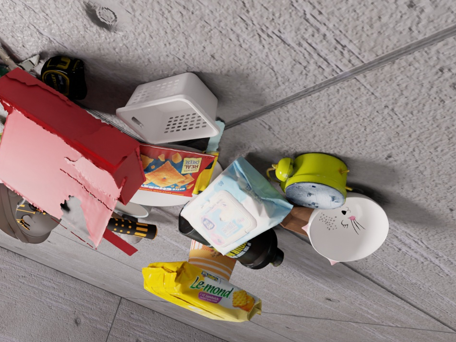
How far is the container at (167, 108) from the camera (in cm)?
57.6
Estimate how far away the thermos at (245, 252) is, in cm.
86.4
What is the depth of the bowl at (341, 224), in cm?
68.2
